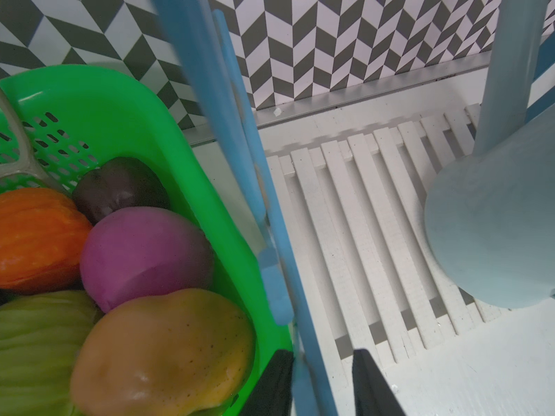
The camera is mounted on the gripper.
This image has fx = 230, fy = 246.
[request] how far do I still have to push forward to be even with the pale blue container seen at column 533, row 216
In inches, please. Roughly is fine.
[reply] Along where the gripper points, the separation between its tips and the pale blue container seen at column 533, row 216 is 3 in.
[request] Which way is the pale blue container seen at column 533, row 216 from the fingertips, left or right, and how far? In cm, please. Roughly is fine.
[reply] The arm's lateral step to align the jaws with the pale blue container seen at column 533, row 216 is 15 cm to the right.
